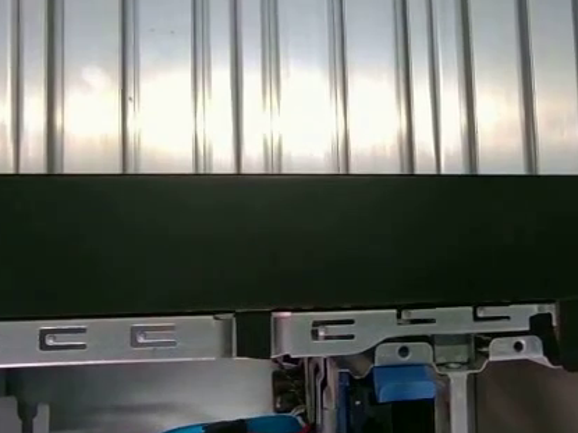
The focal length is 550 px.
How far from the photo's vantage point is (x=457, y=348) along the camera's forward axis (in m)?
0.161

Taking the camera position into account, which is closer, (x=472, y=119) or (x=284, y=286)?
(x=284, y=286)

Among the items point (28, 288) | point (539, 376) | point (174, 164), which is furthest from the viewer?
point (174, 164)

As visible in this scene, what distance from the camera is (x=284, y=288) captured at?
0.470 feet

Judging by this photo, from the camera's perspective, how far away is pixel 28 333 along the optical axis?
14.3 cm

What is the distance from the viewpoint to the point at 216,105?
32.5cm

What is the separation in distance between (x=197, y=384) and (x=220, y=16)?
0.211 meters

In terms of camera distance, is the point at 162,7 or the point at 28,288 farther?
the point at 162,7

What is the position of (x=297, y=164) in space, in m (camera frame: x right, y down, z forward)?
(0.005, -0.030, 0.324)

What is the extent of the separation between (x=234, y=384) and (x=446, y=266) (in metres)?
0.194

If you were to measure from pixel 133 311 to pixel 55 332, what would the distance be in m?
0.021

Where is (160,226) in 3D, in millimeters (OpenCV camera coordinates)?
(-32, 3, 143)

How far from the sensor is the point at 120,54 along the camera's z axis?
0.324m

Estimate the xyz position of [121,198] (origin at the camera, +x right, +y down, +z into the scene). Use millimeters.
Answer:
(-42, -4, 143)

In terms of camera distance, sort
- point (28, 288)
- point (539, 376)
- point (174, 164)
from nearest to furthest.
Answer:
point (28, 288) → point (539, 376) → point (174, 164)

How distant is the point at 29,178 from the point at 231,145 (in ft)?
0.610

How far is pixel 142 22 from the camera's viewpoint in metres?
0.326

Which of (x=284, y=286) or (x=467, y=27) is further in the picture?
(x=467, y=27)

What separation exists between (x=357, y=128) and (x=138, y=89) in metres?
0.127

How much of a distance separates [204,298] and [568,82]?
297 millimetres

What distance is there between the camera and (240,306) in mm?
143

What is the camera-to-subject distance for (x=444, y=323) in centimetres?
14.9

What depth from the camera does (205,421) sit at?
30.6 cm
